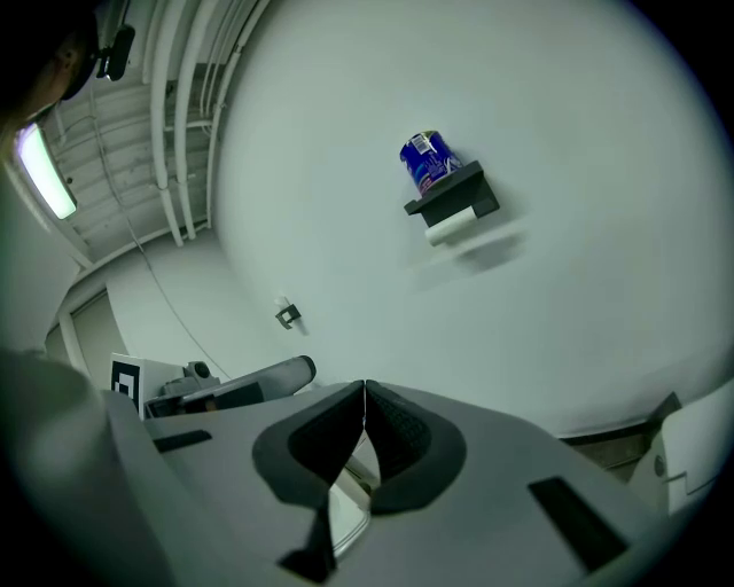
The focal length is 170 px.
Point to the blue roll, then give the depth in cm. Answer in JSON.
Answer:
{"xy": [427, 162], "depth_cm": 26.3}

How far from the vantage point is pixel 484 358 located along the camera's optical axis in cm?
47.1

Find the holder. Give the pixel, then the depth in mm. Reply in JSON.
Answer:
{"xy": [455, 197], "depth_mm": 342}

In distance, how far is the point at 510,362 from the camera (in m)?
0.420

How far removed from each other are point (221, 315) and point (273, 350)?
722 millimetres

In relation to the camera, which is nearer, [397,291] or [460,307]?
[460,307]

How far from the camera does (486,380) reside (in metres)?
0.496

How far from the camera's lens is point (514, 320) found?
0.374m

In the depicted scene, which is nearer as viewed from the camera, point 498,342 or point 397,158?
point 397,158

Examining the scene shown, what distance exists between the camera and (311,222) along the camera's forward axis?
65.8 centimetres

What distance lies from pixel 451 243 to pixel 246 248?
1.483 meters

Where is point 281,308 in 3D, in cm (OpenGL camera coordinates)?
(-57.0, -9.6, -107.8)

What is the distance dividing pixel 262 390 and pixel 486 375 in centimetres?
65.0

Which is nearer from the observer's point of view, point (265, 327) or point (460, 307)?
point (460, 307)

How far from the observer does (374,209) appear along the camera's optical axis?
0.480 metres

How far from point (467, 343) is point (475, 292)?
17.7cm

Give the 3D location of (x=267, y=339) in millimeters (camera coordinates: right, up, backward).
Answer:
(-1194, -545, -1875)

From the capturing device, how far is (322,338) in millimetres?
1061

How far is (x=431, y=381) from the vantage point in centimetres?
65.8
